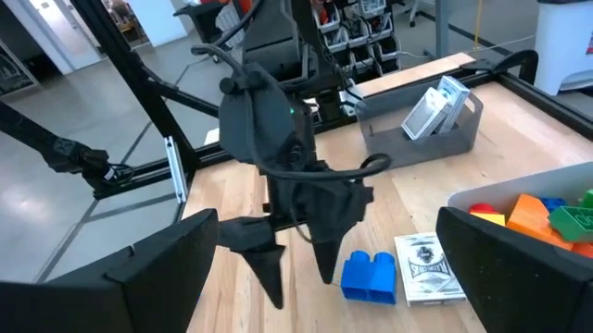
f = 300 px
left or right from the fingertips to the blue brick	Right.
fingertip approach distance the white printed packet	20.3 cm.
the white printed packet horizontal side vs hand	Right.
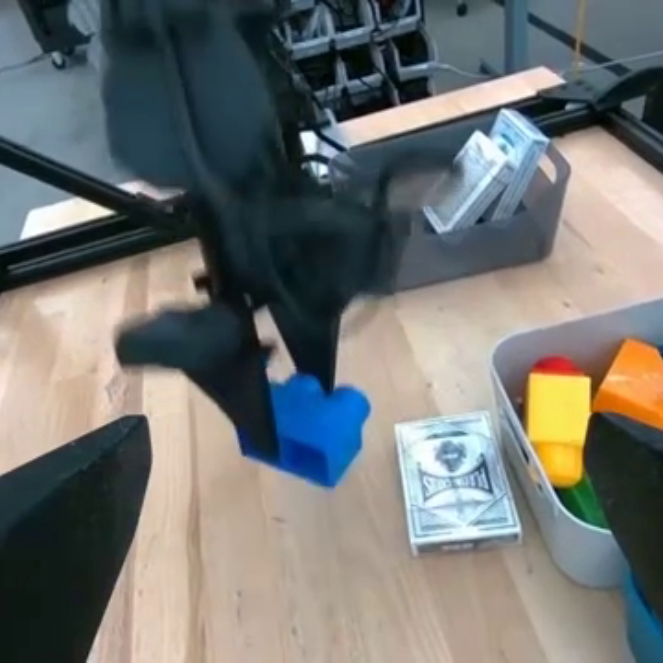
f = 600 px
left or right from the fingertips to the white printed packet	Right.
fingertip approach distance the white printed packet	22.6 cm.
